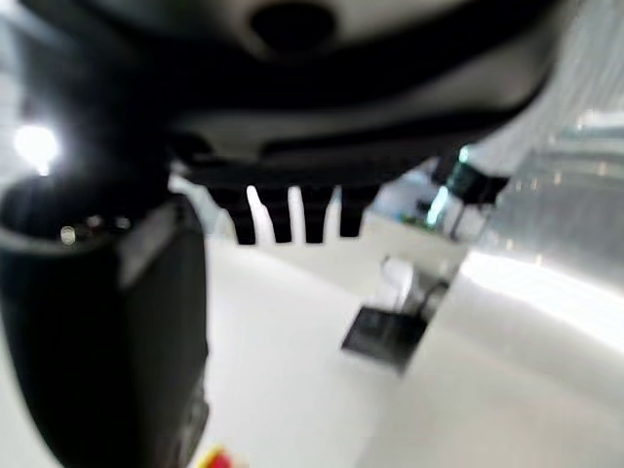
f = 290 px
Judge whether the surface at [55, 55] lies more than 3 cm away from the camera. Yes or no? Yes
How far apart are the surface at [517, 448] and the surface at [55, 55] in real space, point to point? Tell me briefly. Around 35.4 cm.
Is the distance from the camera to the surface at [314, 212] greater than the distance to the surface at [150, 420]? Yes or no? Yes
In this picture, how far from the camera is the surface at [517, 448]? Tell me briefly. It's 24.6 cm away.
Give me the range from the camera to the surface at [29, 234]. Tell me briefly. About 5.4 cm from the camera.
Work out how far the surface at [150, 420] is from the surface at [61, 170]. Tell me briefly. Approximately 5.6 cm.
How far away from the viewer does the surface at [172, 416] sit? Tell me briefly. 7.3 cm.
